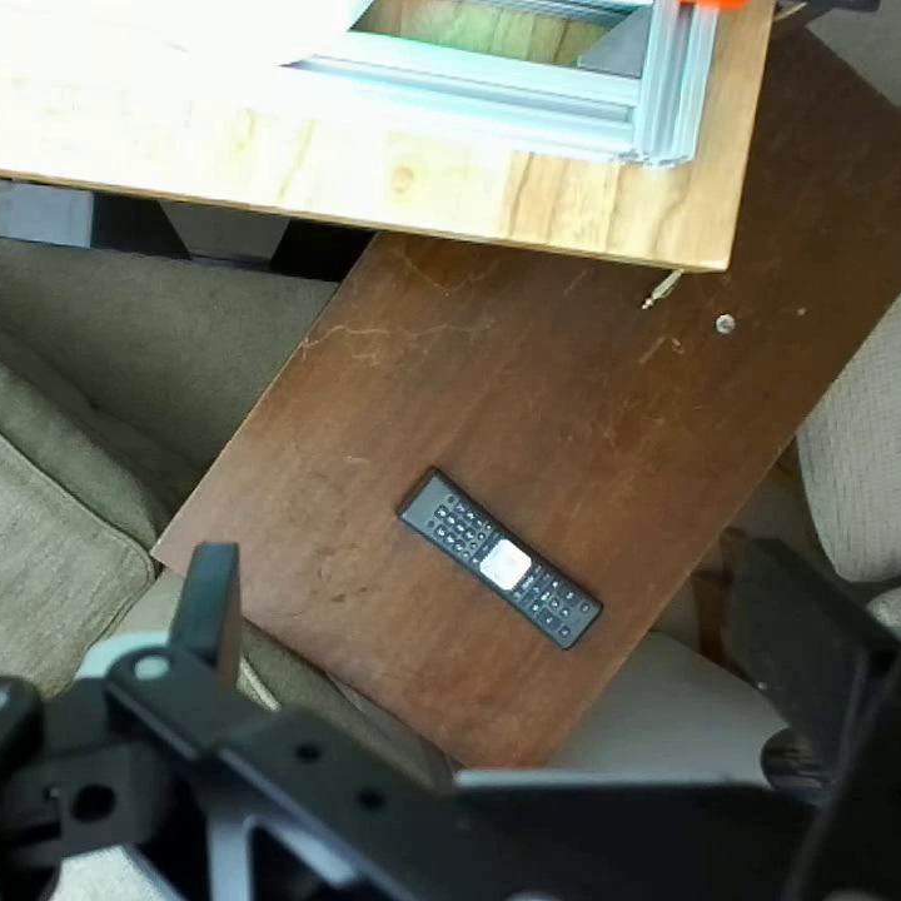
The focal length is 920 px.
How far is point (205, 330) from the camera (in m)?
1.220
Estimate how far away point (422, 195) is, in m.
0.502
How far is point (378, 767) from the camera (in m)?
0.089
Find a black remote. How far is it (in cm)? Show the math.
Location: (442, 511)
Edge pixels: (415, 492), (586, 628)
Span in the image = sqrt((586 - 415)**2 + (628 - 492)**2) = 218 px
Real span ~ 18.6 cm
Distance = focal length * real span / span in the image = 920 * 18.6 / 218 = 78.5 cm
